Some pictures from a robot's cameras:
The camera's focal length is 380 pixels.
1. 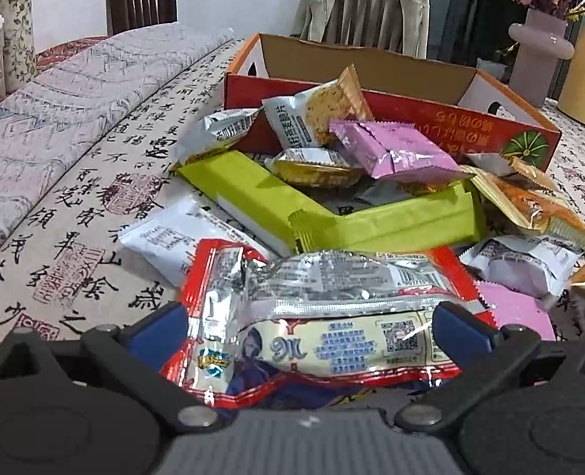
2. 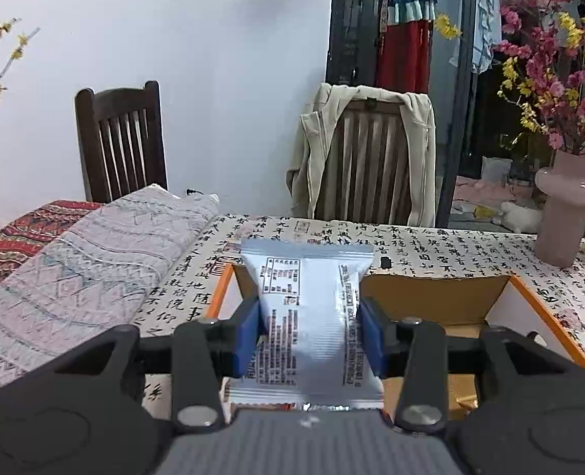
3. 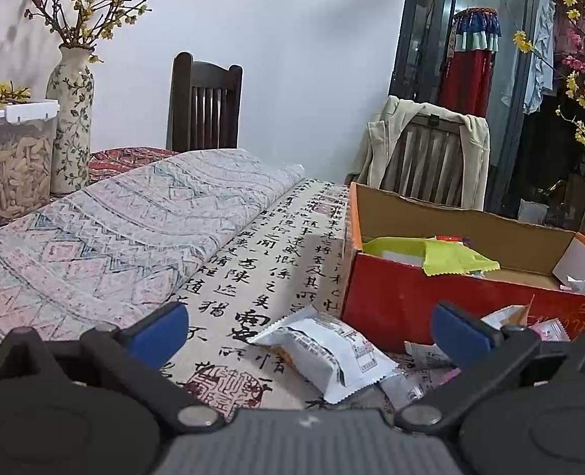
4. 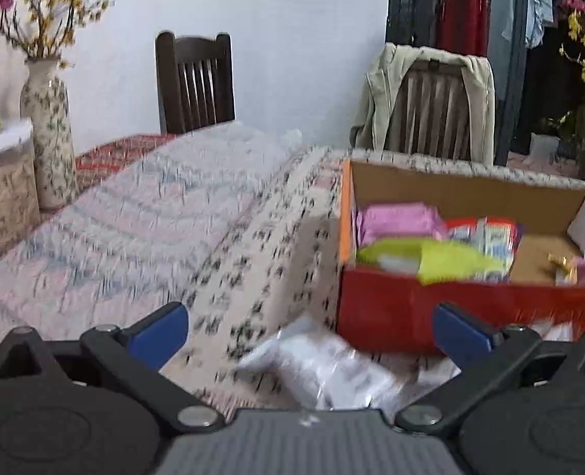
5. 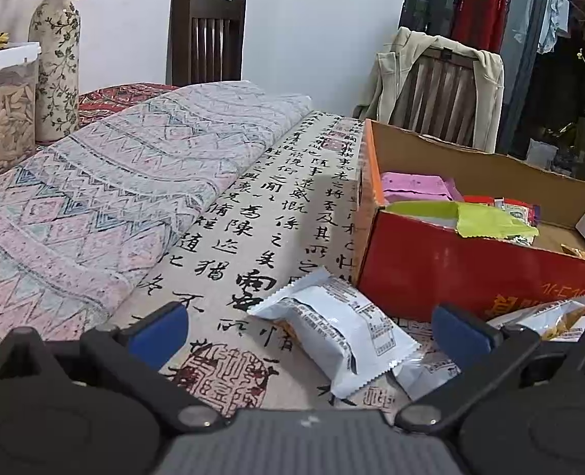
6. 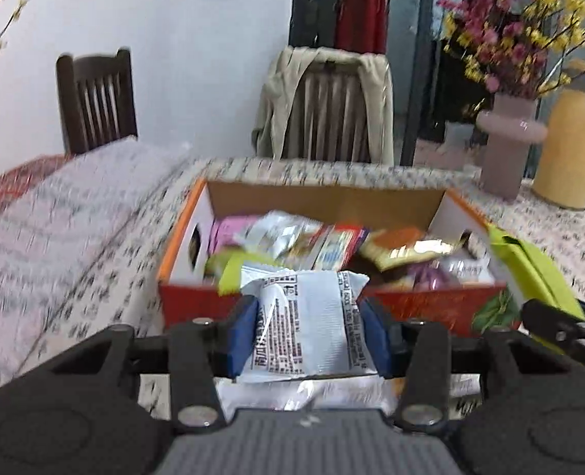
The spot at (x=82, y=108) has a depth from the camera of 0.882 meters.
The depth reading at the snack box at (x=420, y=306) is 0.286 meters.
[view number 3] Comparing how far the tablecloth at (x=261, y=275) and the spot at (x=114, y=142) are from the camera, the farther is the spot at (x=114, y=142).
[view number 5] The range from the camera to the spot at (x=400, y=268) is 0.210 meters.
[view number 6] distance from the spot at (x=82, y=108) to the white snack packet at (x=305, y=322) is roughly 1.009 meters
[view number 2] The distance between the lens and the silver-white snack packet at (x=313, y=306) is 0.135 meters.
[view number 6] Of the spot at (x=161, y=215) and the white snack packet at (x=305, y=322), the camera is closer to the white snack packet at (x=305, y=322).
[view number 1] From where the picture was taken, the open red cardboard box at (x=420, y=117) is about 0.299 meters away.
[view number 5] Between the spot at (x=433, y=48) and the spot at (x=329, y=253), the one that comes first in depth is the spot at (x=329, y=253).
